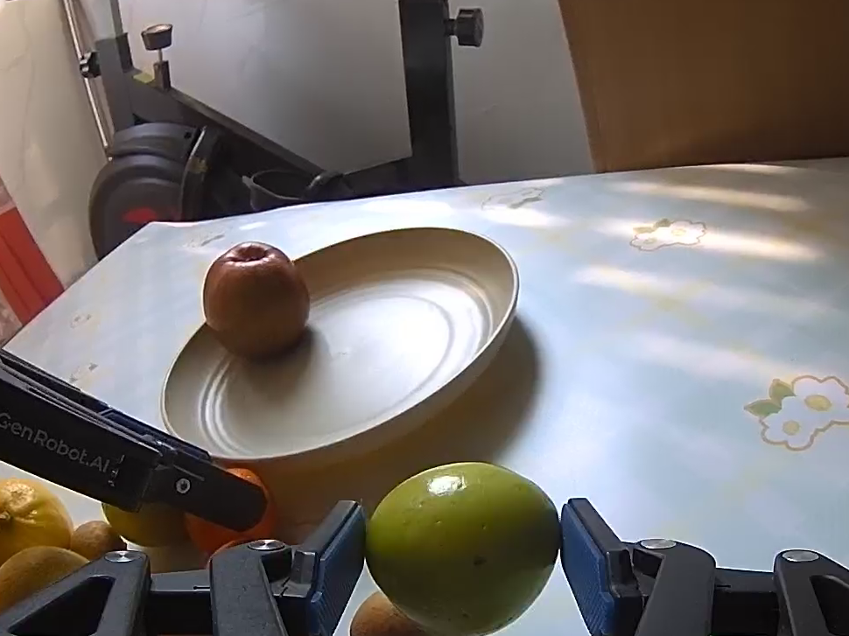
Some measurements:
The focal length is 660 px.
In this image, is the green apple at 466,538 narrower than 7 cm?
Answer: Yes
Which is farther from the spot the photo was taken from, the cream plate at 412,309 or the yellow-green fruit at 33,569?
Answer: The more distant is the cream plate.
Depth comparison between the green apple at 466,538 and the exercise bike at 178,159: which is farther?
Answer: the exercise bike
